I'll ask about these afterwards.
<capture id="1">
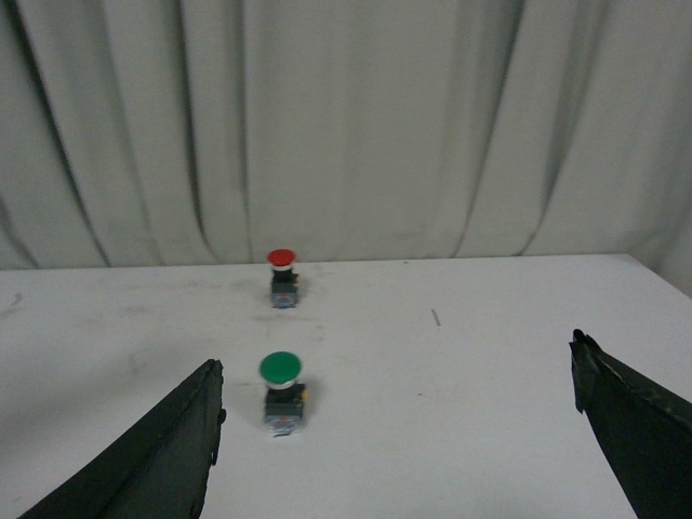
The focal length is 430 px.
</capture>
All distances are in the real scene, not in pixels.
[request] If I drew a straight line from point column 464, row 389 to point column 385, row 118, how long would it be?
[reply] about 35.5 centimetres
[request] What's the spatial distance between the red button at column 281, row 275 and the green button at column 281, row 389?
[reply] about 21.3 centimetres
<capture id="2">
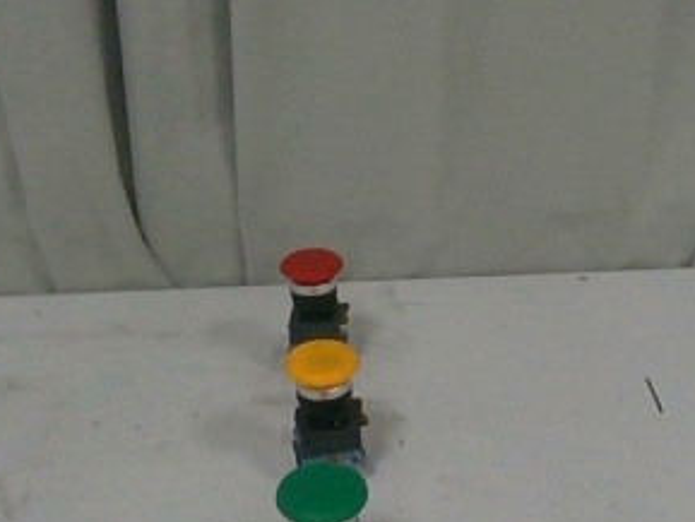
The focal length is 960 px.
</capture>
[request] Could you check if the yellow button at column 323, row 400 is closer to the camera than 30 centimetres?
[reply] no
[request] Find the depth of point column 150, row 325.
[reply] about 67.4 centimetres
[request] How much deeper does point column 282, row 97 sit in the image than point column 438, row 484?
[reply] about 12.2 centimetres
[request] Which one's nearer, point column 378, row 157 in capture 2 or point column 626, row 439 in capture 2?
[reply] point column 626, row 439 in capture 2
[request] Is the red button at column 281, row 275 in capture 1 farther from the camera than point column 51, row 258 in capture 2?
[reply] no
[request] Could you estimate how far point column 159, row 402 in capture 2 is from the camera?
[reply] about 59.0 centimetres
